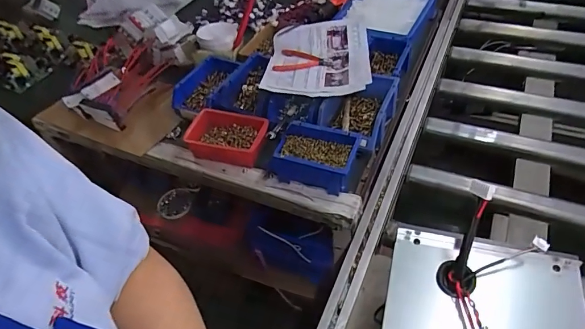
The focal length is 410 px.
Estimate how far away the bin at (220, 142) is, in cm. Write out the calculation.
Edges: (187, 129), (263, 144)
Actual span ≈ 15.6 cm
Apparent span = sqrt((263 - 187)^2 + (144 - 129)^2) = 77 px
Depth = focal length * actual span / apparent span = 410 * 15.6 / 77 = 83.1 cm
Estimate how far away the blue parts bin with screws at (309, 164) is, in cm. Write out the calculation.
Edges: (276, 147), (353, 168)
Actual span ≈ 14.7 cm
Apparent span = sqrt((353 - 276)^2 + (168 - 147)^2) = 80 px
Depth = focal length * actual span / apparent span = 410 * 14.7 / 80 = 75.3 cm
